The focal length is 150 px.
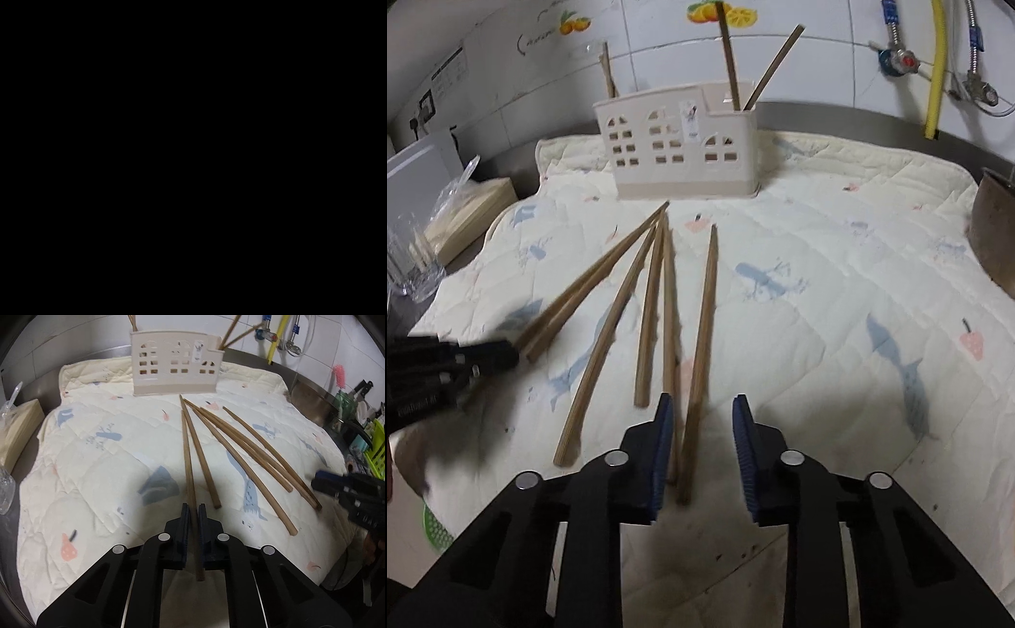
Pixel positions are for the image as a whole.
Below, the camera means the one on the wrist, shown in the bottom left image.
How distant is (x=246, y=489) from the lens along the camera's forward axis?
0.15 metres

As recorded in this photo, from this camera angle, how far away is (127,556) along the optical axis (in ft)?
0.20

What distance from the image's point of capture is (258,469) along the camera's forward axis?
17.2cm

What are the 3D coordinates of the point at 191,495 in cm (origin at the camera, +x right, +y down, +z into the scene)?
(-0.2, 2.4, 13.8)

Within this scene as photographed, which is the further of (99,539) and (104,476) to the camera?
(104,476)

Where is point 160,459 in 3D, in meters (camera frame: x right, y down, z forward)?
(-0.038, -0.013, 0.166)

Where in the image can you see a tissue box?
[17,430]

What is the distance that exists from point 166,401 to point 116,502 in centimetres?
21.2

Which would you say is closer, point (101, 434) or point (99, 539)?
point (99, 539)

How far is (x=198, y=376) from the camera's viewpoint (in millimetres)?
269

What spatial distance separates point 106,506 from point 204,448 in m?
0.13

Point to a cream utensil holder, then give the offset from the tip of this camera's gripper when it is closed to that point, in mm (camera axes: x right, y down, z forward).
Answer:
[176,365], offset (-36, -241, 106)

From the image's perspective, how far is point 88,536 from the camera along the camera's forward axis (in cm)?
9.8

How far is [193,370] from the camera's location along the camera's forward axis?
0.835 feet

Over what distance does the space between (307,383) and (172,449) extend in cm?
64.3

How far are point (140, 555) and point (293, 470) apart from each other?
20.7 centimetres

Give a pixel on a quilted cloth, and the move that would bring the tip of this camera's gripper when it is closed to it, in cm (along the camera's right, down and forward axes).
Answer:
(96, 464), offset (-11.7, -4.2, 1.9)

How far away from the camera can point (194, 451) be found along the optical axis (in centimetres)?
18.0

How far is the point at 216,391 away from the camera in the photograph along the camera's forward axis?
1.057 ft

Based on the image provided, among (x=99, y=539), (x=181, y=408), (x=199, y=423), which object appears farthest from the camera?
(x=181, y=408)
